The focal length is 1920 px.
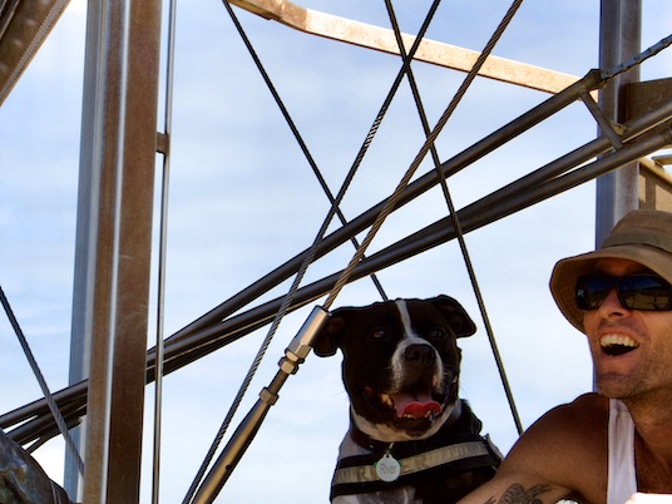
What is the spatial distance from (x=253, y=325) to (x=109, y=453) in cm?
317

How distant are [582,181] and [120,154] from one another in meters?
2.87

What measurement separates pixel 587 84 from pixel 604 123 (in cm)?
27

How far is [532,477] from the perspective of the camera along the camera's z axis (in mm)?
4391

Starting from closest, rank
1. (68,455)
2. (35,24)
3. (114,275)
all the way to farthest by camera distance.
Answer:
(114,275) → (68,455) → (35,24)

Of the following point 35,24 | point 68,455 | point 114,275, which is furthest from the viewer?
point 35,24

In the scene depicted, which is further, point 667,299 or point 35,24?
point 35,24

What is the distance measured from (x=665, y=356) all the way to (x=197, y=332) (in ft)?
11.0

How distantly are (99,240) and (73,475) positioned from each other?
5705 mm

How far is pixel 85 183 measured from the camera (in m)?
11.8

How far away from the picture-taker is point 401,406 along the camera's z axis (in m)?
4.92

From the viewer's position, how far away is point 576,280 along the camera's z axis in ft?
15.0

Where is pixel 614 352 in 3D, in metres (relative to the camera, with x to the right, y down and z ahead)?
(0.62, 0.23, 4.31)

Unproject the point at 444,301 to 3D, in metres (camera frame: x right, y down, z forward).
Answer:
(0.30, 0.14, 5.30)

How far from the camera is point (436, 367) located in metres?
4.97

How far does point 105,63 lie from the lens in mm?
4366

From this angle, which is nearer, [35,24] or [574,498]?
[574,498]

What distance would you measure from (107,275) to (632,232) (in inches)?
47.0

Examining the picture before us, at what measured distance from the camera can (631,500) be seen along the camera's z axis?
3156 mm

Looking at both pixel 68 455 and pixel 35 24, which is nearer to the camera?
pixel 68 455

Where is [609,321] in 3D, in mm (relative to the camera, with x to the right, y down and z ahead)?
(613, 156, 4336)

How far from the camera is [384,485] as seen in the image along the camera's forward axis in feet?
16.2

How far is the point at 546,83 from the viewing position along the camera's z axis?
48.5ft
